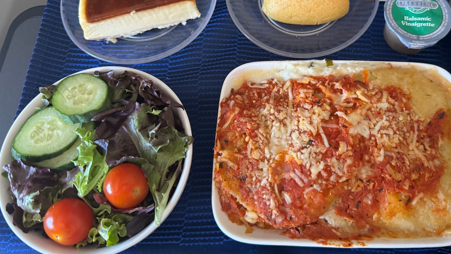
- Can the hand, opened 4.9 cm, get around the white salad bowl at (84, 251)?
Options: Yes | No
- No
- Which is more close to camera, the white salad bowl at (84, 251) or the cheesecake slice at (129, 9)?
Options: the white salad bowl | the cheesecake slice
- the white salad bowl
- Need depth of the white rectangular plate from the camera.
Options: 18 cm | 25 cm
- 25 cm
